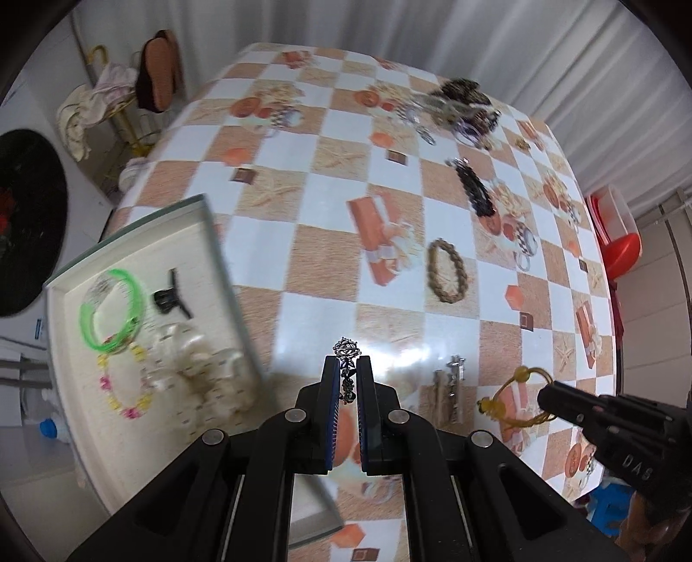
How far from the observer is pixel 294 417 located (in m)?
0.078

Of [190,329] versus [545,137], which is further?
[545,137]

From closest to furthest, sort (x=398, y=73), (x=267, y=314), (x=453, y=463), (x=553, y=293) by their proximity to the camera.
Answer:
(x=453, y=463) → (x=267, y=314) → (x=553, y=293) → (x=398, y=73)

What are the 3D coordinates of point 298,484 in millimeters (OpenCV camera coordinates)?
(-41, 153, 173)

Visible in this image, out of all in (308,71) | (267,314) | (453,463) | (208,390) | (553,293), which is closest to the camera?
(453,463)

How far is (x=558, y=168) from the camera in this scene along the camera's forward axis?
0.381m

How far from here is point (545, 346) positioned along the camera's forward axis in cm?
25.6

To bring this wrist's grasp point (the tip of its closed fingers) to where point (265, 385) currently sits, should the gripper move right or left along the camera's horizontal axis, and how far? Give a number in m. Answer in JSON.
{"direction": "left", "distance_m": 0.063}

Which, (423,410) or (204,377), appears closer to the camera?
(204,377)

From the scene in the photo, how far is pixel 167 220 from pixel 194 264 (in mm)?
50

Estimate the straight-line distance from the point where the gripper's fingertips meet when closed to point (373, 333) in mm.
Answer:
96

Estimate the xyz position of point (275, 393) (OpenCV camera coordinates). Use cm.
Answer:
(-5.8, 7.8, 19.5)

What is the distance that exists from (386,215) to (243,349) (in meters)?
0.185

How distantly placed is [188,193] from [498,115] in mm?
561

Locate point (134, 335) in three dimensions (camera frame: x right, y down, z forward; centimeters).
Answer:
(-18.3, 3.4, 17.2)

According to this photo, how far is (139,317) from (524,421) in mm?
307

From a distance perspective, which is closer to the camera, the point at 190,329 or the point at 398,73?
the point at 190,329

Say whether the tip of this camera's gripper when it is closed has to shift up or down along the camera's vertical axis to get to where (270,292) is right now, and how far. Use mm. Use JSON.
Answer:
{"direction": "up", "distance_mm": 38}

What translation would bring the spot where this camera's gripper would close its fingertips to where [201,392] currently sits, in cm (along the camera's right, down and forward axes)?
(-10.1, 3.2, 2.3)

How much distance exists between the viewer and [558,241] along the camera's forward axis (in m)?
0.313

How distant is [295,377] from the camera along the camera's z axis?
20.2 cm

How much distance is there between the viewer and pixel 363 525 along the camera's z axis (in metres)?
0.171

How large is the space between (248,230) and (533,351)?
33.2 cm

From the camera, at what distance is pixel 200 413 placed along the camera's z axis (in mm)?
147

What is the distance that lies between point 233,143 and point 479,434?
0.334m

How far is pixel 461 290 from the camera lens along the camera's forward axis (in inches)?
9.76

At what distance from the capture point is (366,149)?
0.929ft
